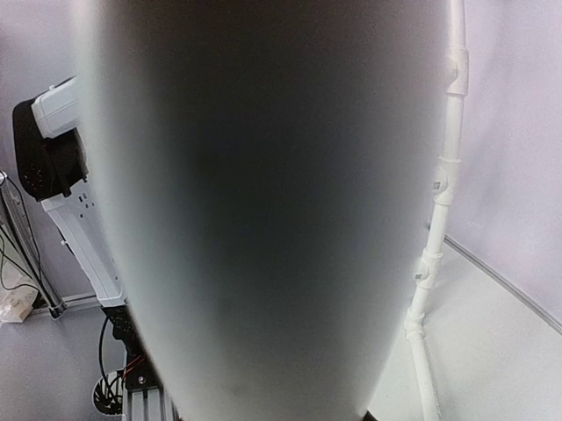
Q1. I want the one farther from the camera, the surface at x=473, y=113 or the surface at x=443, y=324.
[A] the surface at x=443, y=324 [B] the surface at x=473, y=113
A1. [B]

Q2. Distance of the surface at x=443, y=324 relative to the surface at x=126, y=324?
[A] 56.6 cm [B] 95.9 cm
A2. [A]

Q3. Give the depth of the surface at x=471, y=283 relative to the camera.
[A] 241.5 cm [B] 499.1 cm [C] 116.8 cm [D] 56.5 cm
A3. [D]

